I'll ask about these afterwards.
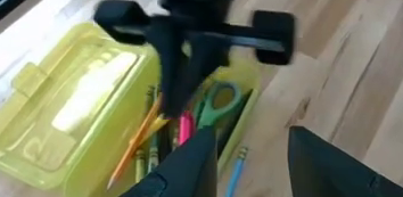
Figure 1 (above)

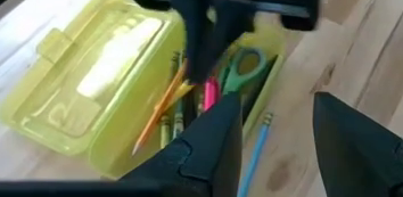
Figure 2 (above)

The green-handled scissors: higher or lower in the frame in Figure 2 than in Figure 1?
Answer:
Higher
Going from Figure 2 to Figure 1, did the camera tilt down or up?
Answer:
Up
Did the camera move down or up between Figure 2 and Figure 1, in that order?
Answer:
Up
